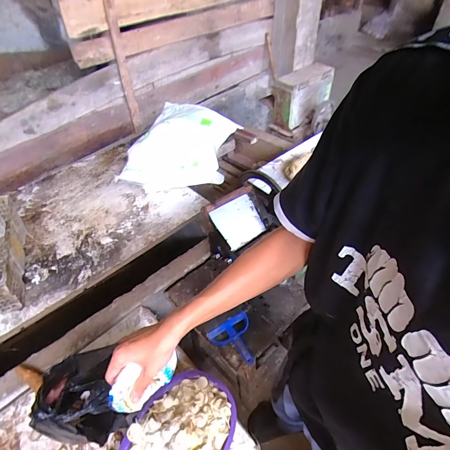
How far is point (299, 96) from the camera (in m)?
1.541
